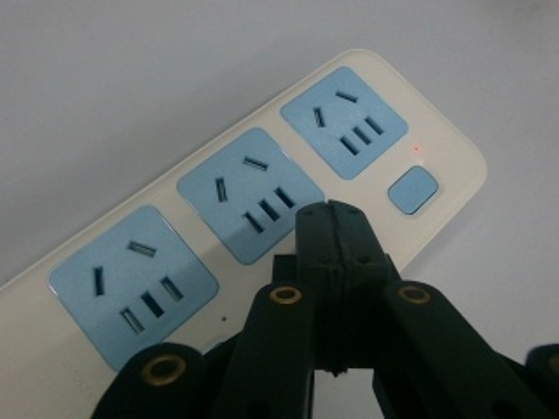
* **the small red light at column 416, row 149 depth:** 12.8 cm.
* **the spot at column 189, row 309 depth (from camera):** 10.3 cm.
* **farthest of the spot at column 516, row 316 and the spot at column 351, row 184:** The spot at column 516, row 316.
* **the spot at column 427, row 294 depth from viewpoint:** 7.1 cm.
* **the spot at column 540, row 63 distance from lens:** 18.7 cm.
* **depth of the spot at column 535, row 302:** 14.5 cm.
